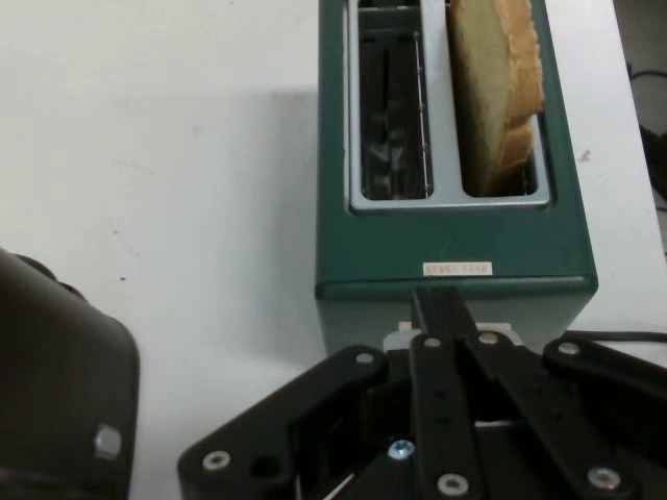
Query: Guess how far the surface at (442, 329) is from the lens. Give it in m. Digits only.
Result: 0.161
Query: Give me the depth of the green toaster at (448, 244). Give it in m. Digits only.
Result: 0.281
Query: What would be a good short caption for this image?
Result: Robot gripper at a green toaster
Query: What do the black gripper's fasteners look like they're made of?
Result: Shiny metal
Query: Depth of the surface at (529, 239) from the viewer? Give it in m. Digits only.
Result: 0.281
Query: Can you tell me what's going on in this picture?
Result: A black robotic gripper is positioned in front of a green toaster on a white surface, with a slice of bread sticking out of one of the toaster's two slots.
